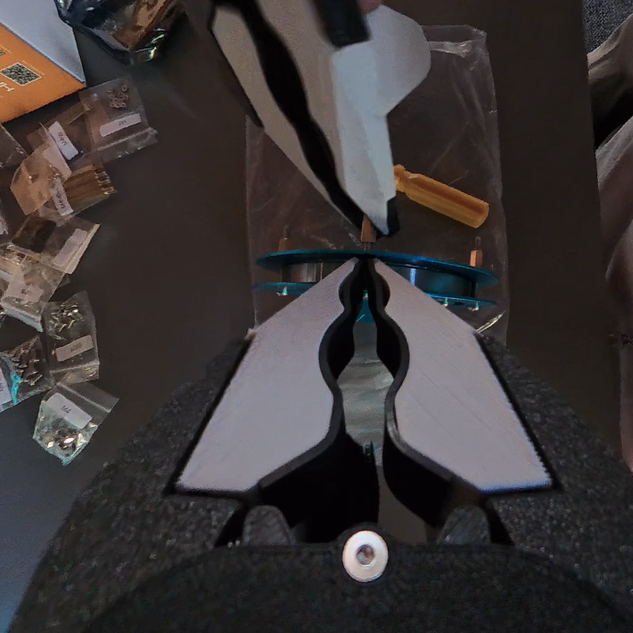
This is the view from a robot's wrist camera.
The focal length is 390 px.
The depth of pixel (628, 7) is 855 mm.
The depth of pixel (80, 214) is 317 mm.
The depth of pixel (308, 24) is 114 mm.
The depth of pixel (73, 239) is 313 mm.
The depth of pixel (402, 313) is 103 mm.
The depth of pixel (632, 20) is 301 mm.
